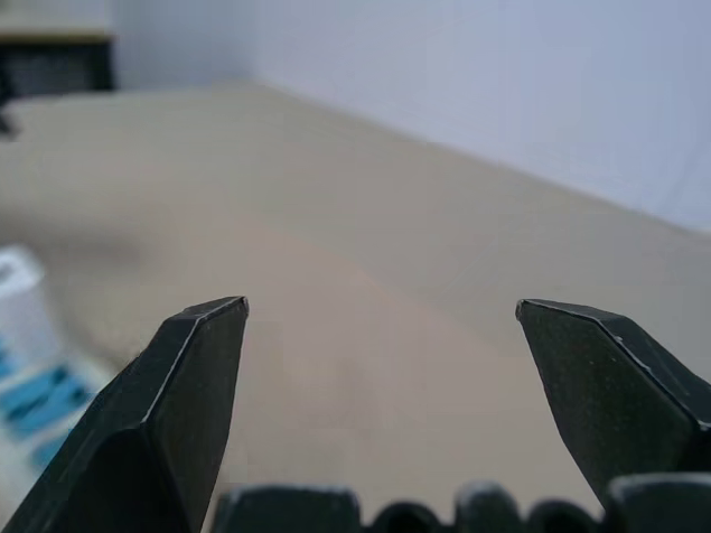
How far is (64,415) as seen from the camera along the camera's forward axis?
0.186 meters

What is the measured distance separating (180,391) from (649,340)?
7.4 centimetres

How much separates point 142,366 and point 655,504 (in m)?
0.068

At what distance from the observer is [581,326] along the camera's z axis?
7.9 cm

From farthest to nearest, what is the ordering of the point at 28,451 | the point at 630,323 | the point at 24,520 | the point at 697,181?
the point at 697,181 > the point at 28,451 > the point at 630,323 > the point at 24,520

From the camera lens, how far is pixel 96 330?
0.859ft

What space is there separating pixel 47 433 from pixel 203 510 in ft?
0.499

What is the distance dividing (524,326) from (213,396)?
0.070 metres

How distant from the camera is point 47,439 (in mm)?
177

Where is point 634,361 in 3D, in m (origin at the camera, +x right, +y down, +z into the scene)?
(0.042, 0.014, 0.067)

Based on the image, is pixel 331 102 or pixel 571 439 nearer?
pixel 571 439

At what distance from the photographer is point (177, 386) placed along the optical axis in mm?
64

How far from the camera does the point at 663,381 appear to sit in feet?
0.208

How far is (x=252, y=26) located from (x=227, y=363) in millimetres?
936

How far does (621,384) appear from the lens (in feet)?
0.227

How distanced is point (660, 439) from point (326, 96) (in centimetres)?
84.2

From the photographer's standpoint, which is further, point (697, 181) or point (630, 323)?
point (697, 181)

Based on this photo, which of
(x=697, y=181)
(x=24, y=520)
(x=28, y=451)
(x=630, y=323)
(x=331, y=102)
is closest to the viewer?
(x=24, y=520)

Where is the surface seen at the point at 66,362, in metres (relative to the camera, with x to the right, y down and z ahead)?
(-0.140, 0.046, 0.210)

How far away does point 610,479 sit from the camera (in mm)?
72

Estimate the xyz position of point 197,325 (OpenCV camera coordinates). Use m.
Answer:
(-0.027, 0.010, 0.074)

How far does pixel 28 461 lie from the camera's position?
169 mm

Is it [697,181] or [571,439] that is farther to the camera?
[697,181]
